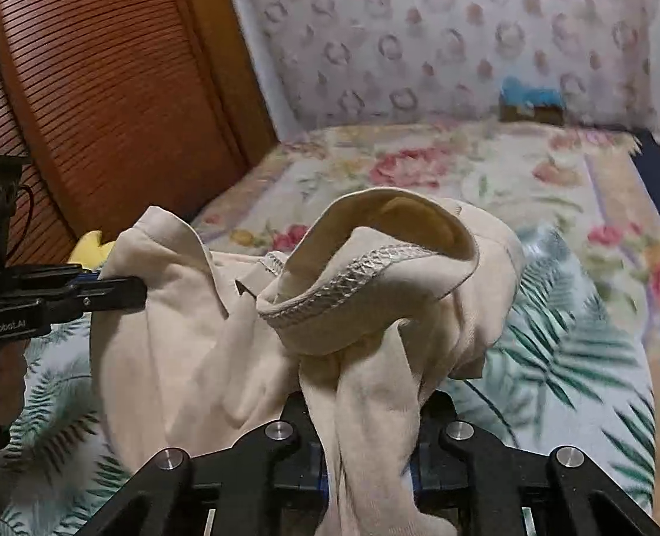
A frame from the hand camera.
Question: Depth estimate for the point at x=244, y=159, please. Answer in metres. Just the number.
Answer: 1.460

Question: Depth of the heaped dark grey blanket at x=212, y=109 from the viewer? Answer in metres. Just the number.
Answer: heaped dark grey blanket not visible

